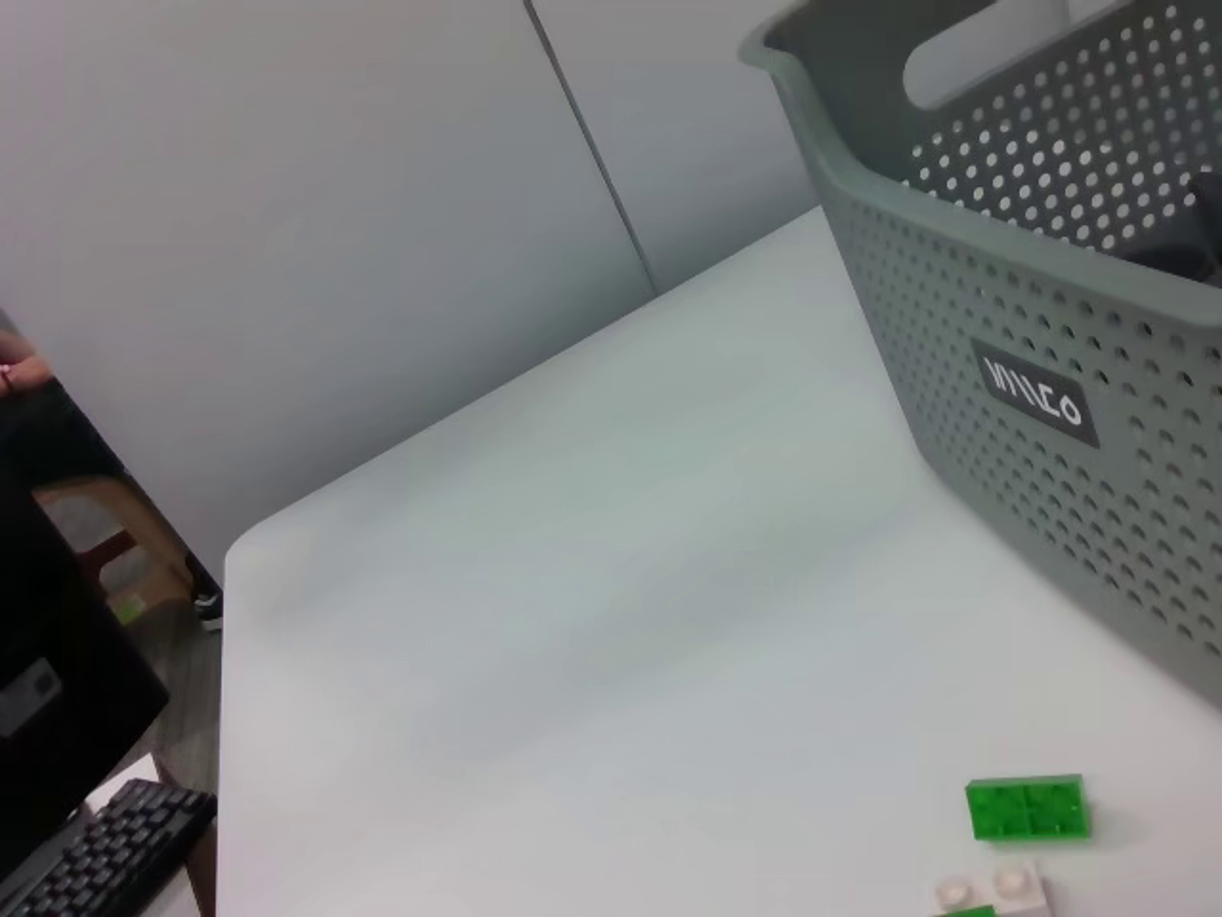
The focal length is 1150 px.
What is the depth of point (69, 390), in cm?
78.8
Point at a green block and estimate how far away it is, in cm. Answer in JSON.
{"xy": [1030, 807], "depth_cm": 33.8}
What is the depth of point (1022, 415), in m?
0.352
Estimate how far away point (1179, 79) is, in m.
0.499
